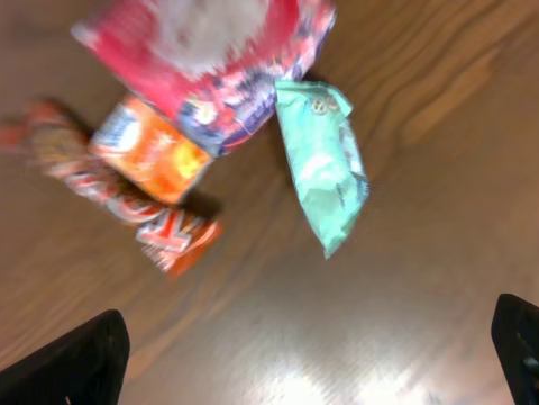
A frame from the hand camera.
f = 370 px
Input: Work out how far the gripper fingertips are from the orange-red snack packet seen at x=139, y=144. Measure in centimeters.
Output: around 23.5 cm
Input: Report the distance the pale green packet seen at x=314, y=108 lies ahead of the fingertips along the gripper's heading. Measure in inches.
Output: around 8.0 in
